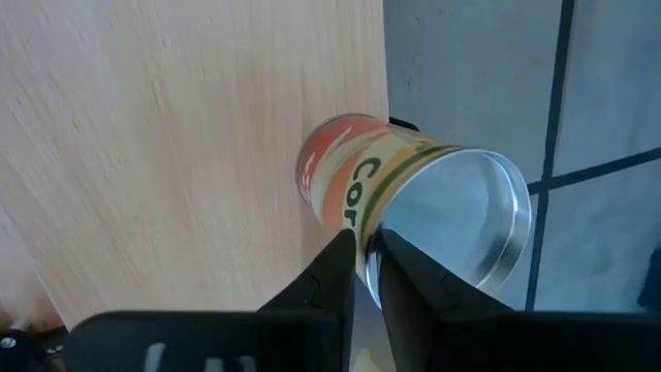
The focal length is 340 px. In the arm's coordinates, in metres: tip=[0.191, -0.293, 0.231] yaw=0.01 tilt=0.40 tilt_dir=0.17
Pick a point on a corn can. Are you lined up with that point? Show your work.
Corn can: at (413, 196)
Where the gripper would land: (327, 209)
Offset right in the image: about 0.022 m
Offset up in the image: about 0.012 m
Image right, in the arm's axes = (cos(yaw), sin(yaw)) = (cos(0.01), sin(0.01)) = (1.000, 0.010)
Image up, in the arm's axes = (-sin(yaw), cos(yaw)) = (-0.010, 1.000)
Move = offset right * image right + offset up * image up = 0.022 * (1.000, 0.010) + 0.012 * (-0.010, 1.000) = (0.022, 0.012) m
New position = tip + move = (0.191, -0.293) + (0.022, 0.012) = (0.213, -0.281) m
Length of the move = sqrt(0.022^2 + 0.012^2) = 0.025 m
Lined up (within 0.02 m)? 0.025 >= 0.02, so no
